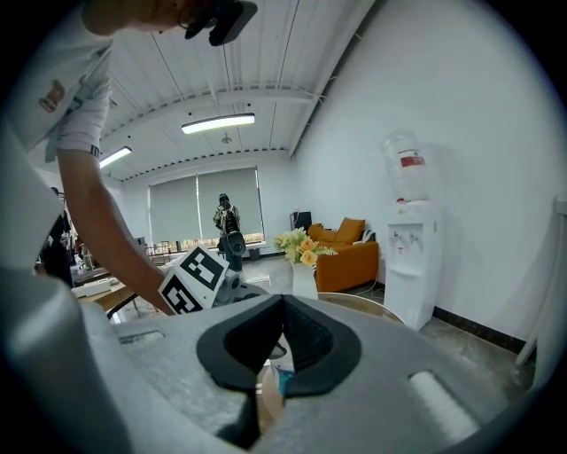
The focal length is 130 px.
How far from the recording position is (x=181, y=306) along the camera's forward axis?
0.404ft

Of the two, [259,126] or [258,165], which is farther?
[258,165]

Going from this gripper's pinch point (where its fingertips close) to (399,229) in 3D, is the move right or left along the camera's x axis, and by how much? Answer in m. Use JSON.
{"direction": "right", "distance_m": 0.716}

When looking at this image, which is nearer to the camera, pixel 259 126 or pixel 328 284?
pixel 328 284

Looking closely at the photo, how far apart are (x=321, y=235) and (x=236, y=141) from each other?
2.88 m

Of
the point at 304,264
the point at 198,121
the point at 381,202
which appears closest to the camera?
the point at 304,264

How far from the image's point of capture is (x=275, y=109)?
2.00 m

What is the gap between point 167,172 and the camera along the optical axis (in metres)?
2.95

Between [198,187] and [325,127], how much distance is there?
341.8 cm

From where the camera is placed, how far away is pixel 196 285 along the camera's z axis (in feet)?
0.42

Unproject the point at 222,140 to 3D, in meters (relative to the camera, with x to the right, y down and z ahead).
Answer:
(-1.173, -1.652, 2.145)

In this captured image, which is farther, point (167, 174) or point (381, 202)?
point (167, 174)

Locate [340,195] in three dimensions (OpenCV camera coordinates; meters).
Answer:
(0.795, -0.457, 1.795)

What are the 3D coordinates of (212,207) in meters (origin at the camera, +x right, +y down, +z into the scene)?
(-1.978, -0.538, 3.373)

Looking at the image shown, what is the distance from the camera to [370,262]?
1196 mm

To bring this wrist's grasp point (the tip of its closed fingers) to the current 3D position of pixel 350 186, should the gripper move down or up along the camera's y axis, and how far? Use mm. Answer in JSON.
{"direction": "up", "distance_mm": 573}

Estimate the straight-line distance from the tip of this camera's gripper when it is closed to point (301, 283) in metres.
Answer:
0.36

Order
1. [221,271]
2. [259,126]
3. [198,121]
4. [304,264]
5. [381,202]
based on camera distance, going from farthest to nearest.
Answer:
1. [259,126]
2. [198,121]
3. [381,202]
4. [304,264]
5. [221,271]

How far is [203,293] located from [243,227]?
3.59 m

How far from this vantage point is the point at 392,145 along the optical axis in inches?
25.50

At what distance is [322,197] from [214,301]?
243.4 centimetres

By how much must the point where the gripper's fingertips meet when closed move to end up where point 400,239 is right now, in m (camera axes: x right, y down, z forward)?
(0.735, 0.024, 0.577)

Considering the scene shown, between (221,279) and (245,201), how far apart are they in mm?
3611

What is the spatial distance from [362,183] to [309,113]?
1726 millimetres

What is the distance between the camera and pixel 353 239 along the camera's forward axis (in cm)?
135.9

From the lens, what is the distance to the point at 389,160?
2.317ft

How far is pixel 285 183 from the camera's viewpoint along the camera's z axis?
3581mm
